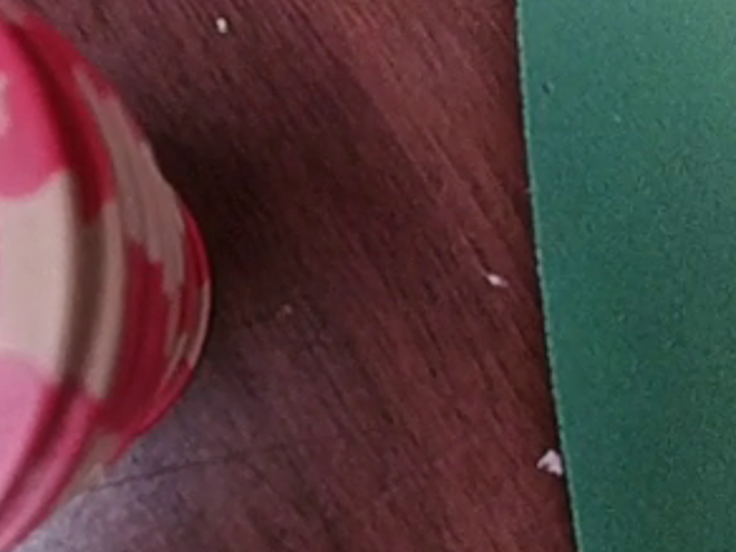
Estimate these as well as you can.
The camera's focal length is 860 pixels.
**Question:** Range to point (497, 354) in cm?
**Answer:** 10.2

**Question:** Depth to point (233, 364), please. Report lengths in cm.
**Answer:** 9.8

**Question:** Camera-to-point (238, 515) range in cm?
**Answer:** 9.7

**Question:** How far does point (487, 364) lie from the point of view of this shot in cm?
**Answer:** 10.2

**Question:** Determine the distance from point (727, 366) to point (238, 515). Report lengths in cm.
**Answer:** 6.5

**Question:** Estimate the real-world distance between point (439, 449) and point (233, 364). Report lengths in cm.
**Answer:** 2.7

